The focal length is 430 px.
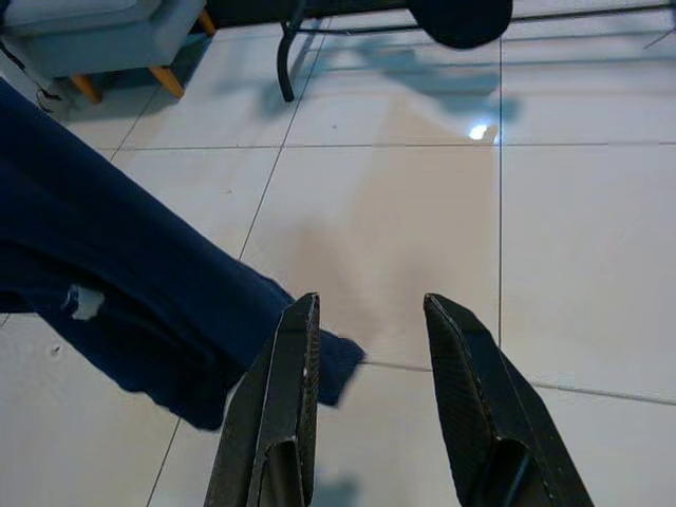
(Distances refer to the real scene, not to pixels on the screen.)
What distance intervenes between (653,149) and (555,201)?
0.802ft

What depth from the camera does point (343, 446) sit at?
2.370 feet

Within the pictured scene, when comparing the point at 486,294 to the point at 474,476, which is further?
the point at 486,294

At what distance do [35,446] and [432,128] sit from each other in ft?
3.605

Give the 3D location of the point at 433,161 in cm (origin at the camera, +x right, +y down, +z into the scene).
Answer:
(22.5, -20.2, 100.4)

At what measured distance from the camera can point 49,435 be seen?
2.774 ft

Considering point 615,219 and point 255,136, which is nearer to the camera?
point 615,219

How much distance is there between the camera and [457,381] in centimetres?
8.4

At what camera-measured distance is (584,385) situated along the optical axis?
0.697 meters

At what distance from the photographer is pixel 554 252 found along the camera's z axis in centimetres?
83.0

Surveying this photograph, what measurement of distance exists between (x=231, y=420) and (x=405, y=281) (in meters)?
0.800

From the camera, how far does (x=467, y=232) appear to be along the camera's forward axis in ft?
2.903

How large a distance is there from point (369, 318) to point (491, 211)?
34.6 cm

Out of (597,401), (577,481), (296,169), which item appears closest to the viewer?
(577,481)

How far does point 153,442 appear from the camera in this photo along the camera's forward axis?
2.612ft

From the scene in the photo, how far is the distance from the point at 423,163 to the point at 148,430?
31.73 inches

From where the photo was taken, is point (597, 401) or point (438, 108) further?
point (438, 108)

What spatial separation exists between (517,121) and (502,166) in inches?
5.73

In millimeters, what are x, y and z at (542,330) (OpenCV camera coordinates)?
(363, 147, 757)

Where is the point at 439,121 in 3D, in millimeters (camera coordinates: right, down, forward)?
(255, -313, 1069)

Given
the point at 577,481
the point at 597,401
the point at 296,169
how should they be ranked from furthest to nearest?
the point at 296,169
the point at 597,401
the point at 577,481

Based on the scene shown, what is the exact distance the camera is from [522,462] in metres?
0.066

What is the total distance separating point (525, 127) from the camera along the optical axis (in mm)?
1005
